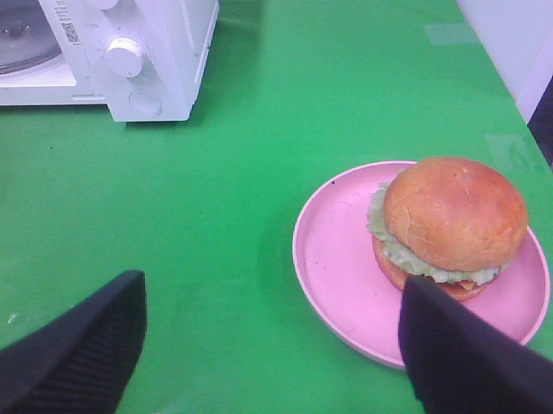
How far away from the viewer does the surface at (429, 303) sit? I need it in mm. 104 millimeters.
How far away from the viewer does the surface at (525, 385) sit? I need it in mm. 71 millimeters.
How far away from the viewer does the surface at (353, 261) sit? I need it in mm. 384 millimeters.
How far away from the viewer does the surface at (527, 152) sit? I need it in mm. 460 millimeters.
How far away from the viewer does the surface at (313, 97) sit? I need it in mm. 545 millimeters.
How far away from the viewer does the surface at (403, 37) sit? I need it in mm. 616 millimeters.
